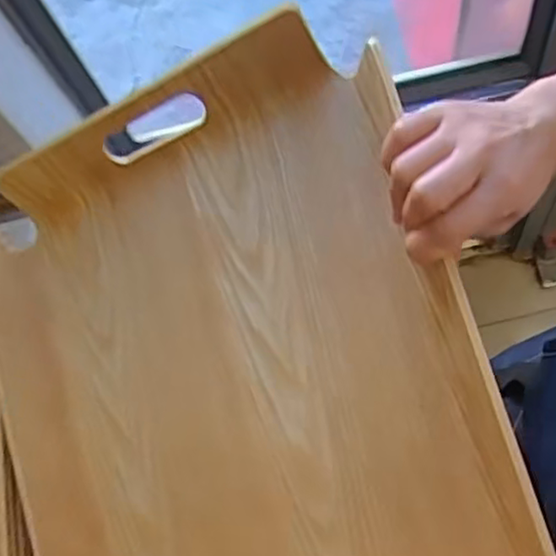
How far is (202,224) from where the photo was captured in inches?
18.49

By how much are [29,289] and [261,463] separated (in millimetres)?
224

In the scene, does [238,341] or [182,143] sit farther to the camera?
[182,143]

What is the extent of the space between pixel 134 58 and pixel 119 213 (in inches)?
53.23

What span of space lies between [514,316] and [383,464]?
1.04 meters

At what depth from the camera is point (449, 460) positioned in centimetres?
37.3

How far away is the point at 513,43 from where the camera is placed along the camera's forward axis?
1857 mm

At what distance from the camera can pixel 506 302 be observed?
4.409 ft

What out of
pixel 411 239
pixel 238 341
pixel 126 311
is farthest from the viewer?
pixel 126 311

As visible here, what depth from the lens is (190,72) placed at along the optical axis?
45.6cm

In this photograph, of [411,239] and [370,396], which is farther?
[370,396]

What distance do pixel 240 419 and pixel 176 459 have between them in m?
0.06

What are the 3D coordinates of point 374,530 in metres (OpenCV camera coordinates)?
(0.060, 0.159, 0.386)

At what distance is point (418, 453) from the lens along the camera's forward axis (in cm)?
38.3

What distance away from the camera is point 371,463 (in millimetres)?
395

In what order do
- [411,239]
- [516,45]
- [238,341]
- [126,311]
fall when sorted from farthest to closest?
[516,45]
[126,311]
[238,341]
[411,239]

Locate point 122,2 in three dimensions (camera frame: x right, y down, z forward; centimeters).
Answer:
(-37.2, -67.2, 185.4)

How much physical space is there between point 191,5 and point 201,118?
145.9 cm

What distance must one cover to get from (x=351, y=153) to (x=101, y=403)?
251 mm

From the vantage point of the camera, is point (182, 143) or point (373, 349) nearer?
point (373, 349)

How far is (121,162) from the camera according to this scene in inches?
19.80

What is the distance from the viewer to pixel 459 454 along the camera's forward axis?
1.213ft

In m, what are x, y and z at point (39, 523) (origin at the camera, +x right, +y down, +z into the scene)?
(-0.165, 0.174, 0.462)
